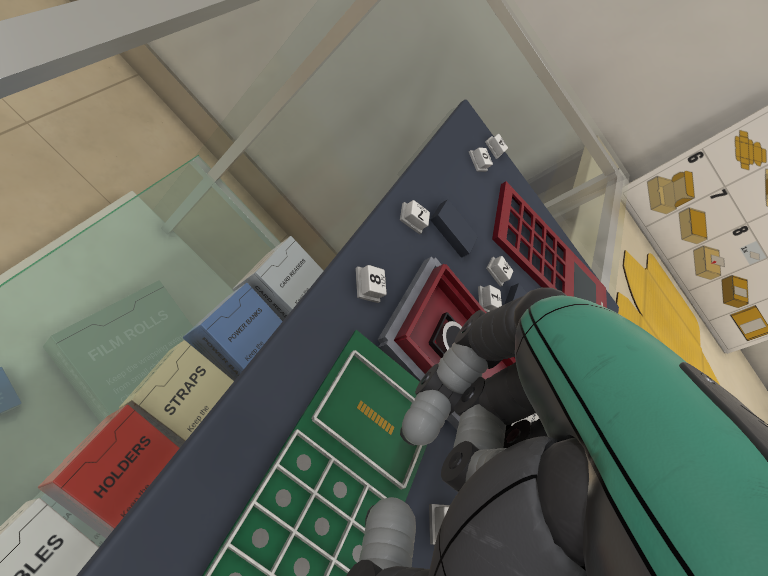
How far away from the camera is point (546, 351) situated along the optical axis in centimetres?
11.3

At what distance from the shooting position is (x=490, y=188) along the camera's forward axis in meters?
0.376

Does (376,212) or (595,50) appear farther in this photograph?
(595,50)

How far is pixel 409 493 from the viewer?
225mm

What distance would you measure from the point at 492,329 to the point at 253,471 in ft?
0.326

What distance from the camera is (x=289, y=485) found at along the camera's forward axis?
184 mm

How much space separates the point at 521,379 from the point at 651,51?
0.919 metres

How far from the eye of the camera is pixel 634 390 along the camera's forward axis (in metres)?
0.091

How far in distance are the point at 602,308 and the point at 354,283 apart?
14.1 centimetres

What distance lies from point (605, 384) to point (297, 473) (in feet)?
0.424

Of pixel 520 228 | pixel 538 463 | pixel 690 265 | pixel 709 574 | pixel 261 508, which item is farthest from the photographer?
pixel 690 265

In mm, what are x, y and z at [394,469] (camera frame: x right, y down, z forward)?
(4, 76, 212)

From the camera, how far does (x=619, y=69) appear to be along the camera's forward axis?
867 mm

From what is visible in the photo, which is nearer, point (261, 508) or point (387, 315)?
point (261, 508)

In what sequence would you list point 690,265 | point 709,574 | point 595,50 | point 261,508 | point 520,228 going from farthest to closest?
point 690,265 → point 595,50 → point 520,228 → point 261,508 → point 709,574

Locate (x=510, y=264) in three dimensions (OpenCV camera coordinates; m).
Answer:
(0.090, -0.017, 0.357)

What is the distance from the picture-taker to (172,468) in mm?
164

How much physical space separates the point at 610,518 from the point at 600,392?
2.4 cm

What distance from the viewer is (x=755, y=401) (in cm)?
103.6

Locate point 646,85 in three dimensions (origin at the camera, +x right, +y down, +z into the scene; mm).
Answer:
(451, -348, 866)

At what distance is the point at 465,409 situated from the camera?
0.574ft

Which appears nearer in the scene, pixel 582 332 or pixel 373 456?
pixel 582 332
